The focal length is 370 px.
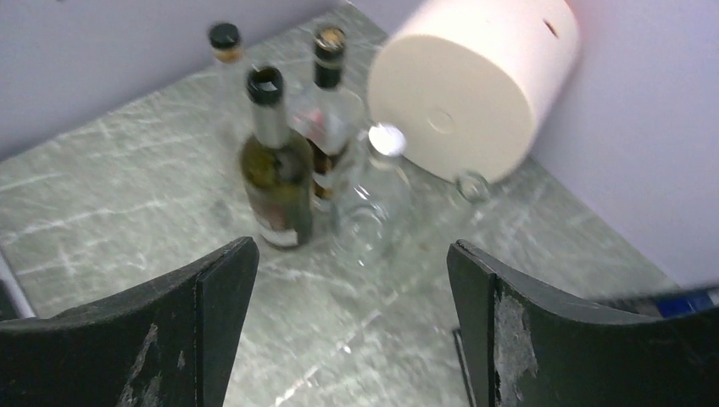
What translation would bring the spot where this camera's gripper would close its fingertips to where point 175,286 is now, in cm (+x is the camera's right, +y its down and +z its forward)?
(-4.2, 0.3, -5.7)

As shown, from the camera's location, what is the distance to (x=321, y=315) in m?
0.479

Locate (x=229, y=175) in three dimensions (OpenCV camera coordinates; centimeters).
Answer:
(-20.6, -3.9, 55.3)

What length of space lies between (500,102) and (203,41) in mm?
503

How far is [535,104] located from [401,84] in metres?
0.163

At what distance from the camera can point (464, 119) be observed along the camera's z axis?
1.495ft

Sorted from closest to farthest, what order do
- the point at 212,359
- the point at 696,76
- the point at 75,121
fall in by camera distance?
1. the point at 212,359
2. the point at 696,76
3. the point at 75,121

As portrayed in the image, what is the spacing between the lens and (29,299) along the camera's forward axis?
0.442 m

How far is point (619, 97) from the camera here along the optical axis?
19.11 inches

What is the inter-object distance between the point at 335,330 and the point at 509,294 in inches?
16.46

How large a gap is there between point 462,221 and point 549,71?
241mm

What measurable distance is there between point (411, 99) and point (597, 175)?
328mm

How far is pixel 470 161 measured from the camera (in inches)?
20.01

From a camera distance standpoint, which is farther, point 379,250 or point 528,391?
point 379,250

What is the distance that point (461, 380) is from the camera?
0.465 meters

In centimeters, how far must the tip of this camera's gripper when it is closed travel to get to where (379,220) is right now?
27.3

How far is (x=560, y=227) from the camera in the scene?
0.587 meters

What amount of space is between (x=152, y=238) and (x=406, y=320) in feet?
1.181

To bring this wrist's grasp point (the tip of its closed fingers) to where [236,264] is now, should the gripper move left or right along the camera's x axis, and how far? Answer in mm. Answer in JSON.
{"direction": "left", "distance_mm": 39}

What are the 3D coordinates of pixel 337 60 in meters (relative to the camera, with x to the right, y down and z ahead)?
(-0.026, -0.125, 0.325)

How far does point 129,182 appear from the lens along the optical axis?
52.7 cm

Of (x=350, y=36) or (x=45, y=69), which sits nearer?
(x=45, y=69)

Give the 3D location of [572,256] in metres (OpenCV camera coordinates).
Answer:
(0.320, 0.085, 0.566)

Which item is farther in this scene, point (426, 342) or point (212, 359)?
point (426, 342)

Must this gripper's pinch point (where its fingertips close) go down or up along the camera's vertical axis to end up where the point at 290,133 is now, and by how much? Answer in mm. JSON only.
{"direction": "up", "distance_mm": 80}

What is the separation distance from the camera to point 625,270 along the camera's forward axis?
56.7 centimetres

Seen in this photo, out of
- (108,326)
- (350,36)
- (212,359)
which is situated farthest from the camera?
(350,36)
